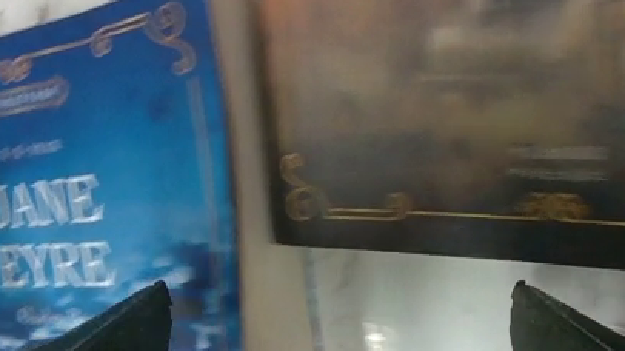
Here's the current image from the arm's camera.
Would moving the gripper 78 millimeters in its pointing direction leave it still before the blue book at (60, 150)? no
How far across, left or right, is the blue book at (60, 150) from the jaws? 79 millimeters left
